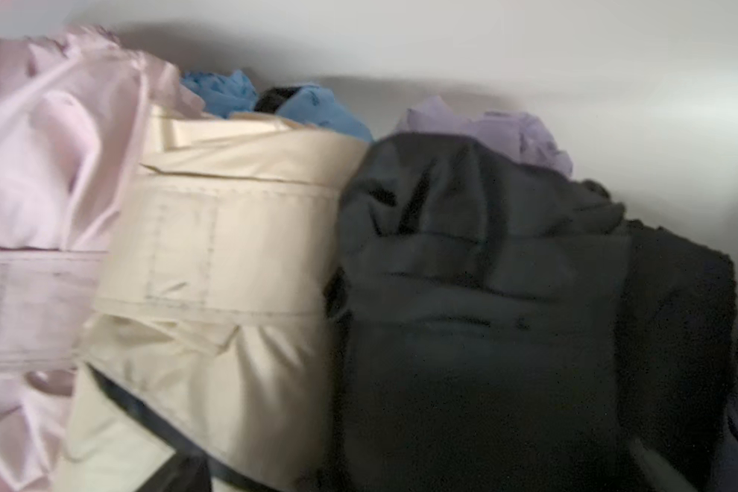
To slide the beige umbrella located at [215, 244] toward the pink umbrella located at [1, 229], which way should I push it, left or right, from the camera's view?
left
If the beige umbrella located at [215, 244] were knocked directly away from the pink umbrella located at [1, 229], would it slide toward the right or left edge of the picture?
right
